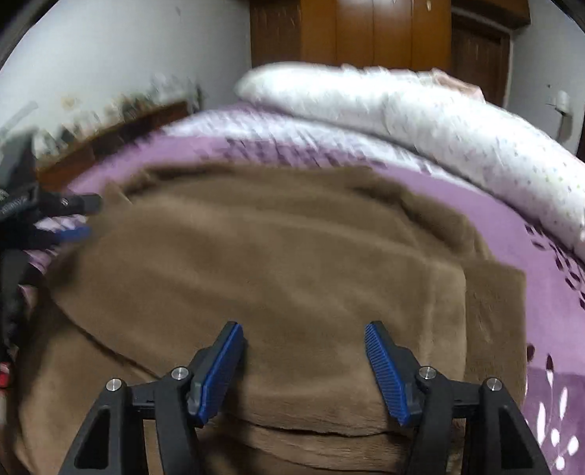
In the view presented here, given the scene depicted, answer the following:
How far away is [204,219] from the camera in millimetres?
180

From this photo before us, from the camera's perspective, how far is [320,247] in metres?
0.161

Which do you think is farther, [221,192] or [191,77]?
[191,77]

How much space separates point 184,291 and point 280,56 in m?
3.496

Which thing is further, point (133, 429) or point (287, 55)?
point (287, 55)

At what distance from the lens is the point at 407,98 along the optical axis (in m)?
0.377

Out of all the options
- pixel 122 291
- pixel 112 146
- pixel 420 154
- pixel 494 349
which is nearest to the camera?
pixel 494 349

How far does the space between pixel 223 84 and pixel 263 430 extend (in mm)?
3303

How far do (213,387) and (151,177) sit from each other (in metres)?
0.331

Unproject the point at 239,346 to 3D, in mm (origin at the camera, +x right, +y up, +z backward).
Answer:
(-26, -50, -103)

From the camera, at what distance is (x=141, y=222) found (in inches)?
6.98

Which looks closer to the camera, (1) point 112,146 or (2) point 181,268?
(2) point 181,268

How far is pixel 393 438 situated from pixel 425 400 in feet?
0.146

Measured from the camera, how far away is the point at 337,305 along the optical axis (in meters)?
0.132

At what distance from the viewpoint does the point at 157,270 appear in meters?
0.147

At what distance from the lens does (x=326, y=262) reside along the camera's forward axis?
153 mm

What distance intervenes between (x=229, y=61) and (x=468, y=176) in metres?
3.239

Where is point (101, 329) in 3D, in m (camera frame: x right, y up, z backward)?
(-0.126, -0.055, -0.113)

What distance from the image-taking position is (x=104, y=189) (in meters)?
0.259

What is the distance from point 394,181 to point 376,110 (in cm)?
28.8

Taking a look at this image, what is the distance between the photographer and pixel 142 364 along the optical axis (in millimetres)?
103

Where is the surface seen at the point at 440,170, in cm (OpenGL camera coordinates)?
(26.1, 12.7, -36.5)

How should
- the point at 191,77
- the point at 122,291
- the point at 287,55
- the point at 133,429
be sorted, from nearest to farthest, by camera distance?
the point at 133,429 < the point at 122,291 < the point at 191,77 < the point at 287,55
